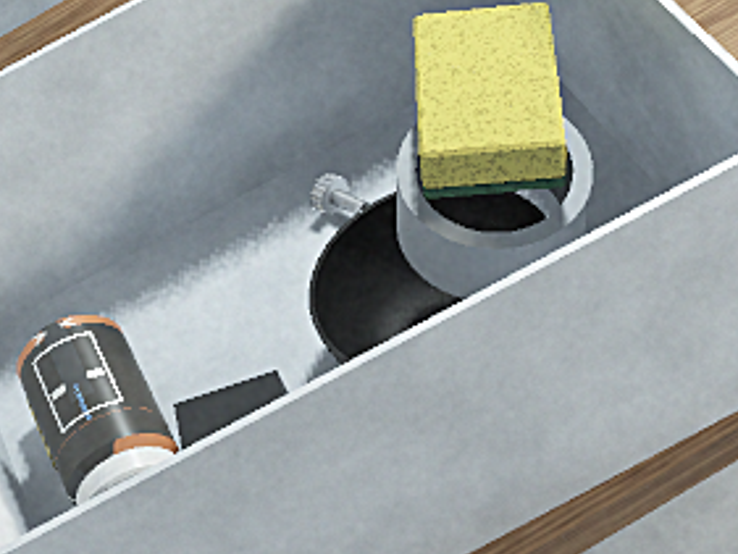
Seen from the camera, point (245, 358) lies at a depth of 0.949 metres.
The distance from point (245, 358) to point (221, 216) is 0.114 metres.
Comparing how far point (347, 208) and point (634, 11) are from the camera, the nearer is point (634, 11).
